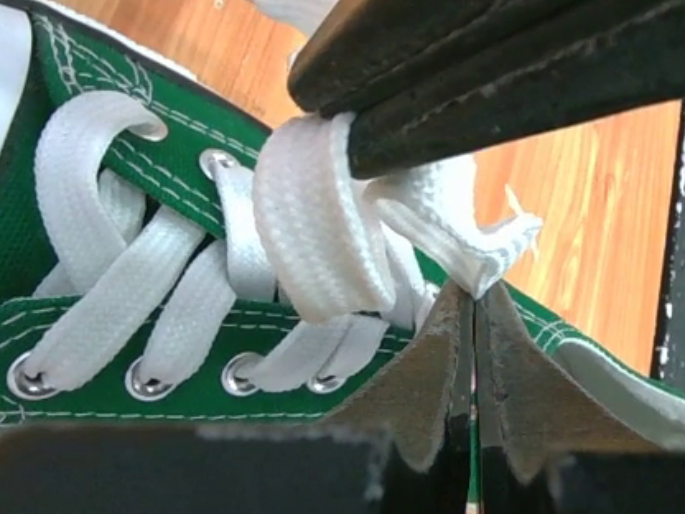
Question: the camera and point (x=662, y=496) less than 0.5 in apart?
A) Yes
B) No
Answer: B) No

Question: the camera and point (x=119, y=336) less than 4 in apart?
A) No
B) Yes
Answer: A) No

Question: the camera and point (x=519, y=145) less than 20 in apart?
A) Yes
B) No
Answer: A) Yes

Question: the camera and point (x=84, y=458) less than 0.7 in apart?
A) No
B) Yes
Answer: A) No

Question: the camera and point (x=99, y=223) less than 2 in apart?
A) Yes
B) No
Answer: B) No

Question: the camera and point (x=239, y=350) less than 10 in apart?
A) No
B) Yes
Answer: B) Yes

